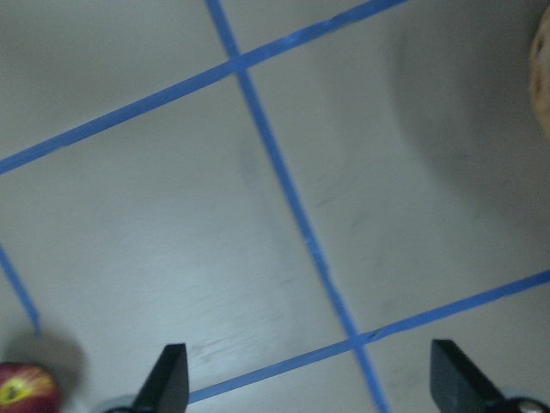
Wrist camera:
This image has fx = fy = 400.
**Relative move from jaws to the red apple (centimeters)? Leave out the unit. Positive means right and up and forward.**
[-21.7, -11.3, 15.6]

